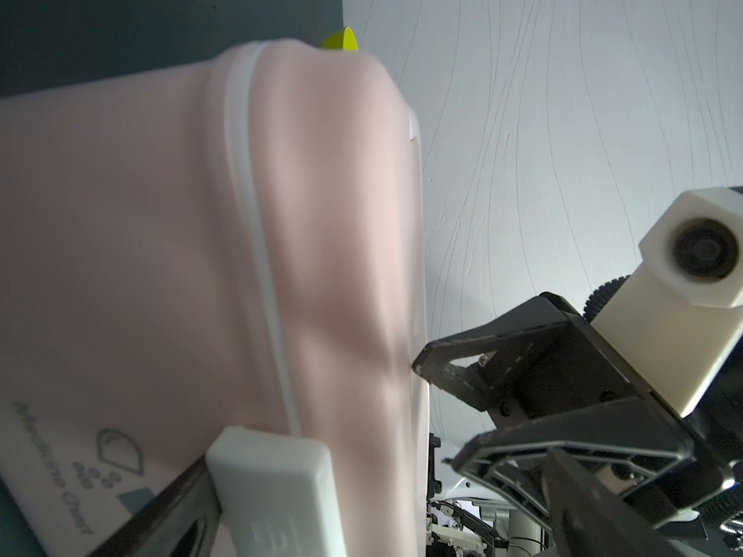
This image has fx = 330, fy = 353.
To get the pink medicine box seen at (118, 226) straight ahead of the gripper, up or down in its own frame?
up
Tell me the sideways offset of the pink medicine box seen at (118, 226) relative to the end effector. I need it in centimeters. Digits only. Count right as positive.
-6.0
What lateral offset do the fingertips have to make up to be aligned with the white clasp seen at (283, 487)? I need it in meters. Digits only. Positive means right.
-0.026
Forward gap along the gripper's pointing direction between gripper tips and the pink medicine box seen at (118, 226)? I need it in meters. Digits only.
0.010
